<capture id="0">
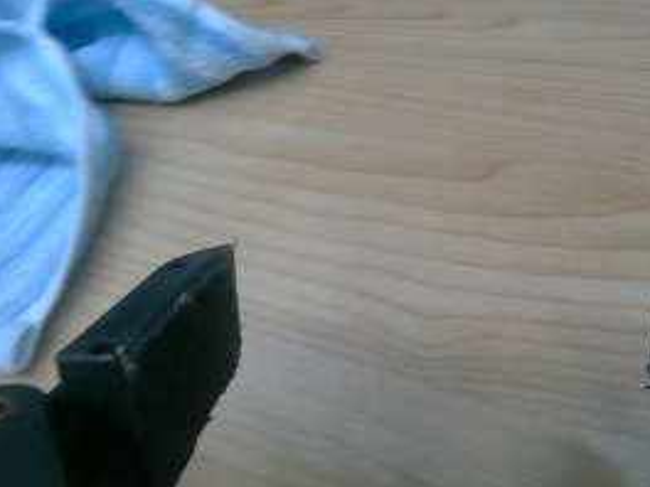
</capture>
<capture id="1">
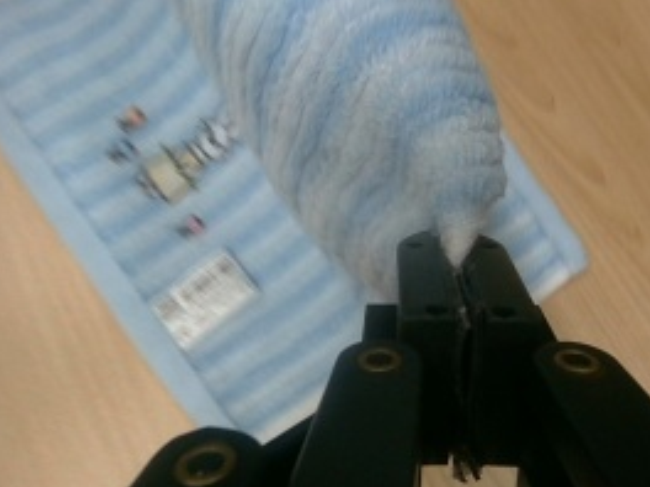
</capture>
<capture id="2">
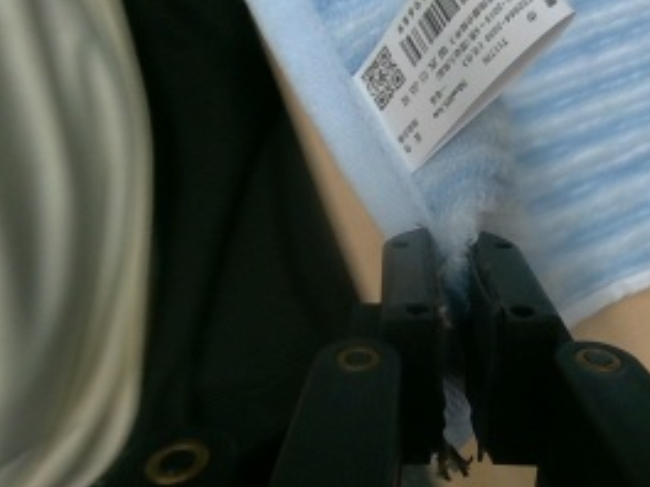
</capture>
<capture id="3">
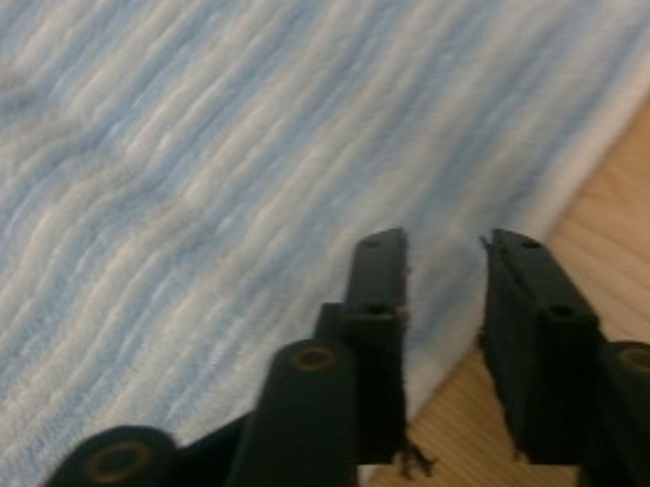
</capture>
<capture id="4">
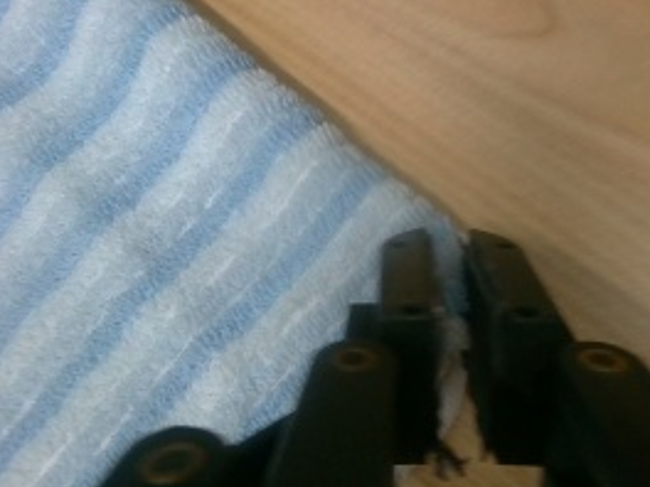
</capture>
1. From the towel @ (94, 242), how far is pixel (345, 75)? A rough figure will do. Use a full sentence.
From the towel @ (94, 242) to pixel (345, 75) it is 65 mm.
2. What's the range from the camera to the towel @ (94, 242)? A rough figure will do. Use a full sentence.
The scene depth at the towel @ (94, 242) is 115 mm.
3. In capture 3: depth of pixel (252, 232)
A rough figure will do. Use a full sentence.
Relative to the camera, pixel (252, 232) sits at a depth of 138 mm.
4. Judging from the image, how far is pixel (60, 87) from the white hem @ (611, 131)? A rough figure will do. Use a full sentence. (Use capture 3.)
Pixel (60, 87) and the white hem @ (611, 131) are 145 mm apart.
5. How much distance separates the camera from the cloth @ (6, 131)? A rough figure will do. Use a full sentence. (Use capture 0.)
Looking through the camera, the cloth @ (6, 131) is about 227 mm away.
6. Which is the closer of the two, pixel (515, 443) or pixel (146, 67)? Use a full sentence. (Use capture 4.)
Out of pixel (515, 443) and pixel (146, 67), closest to the camera is pixel (515, 443).
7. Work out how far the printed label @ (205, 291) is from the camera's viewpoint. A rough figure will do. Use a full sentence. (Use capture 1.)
The distance from the camera to the printed label @ (205, 291) is 253 mm.
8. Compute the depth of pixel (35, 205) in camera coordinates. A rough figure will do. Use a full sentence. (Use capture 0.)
The distance from the camera to pixel (35, 205) is 207 mm.
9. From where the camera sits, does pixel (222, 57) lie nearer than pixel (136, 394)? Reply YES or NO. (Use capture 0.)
NO
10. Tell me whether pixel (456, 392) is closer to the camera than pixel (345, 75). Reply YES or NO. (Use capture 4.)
YES
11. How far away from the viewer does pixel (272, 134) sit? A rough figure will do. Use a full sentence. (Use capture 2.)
The photo places pixel (272, 134) at a depth of 262 mm.
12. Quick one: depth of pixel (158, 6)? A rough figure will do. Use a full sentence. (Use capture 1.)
The scene depth at pixel (158, 6) is 292 mm.
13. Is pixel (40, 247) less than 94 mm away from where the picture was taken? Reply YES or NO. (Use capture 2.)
NO
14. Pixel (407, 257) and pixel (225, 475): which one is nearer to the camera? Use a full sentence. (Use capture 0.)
The nearer to the camera, of pixel (407, 257) and pixel (225, 475), is pixel (225, 475).
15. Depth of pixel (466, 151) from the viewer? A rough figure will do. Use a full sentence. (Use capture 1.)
The camera sees pixel (466, 151) at a depth of 115 mm.
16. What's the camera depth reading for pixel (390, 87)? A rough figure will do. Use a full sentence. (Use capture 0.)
From the look of it, pixel (390, 87) is 224 mm from the camera.
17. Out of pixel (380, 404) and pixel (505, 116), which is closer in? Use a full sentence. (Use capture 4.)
Pixel (380, 404) and pixel (505, 116) differ in depth, and the closer of them is pixel (380, 404).
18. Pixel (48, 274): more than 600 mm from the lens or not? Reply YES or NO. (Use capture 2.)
NO
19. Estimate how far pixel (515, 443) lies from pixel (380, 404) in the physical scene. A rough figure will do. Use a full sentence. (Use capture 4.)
As the crow flies, pixel (380, 404) to pixel (515, 443) is 25 mm.
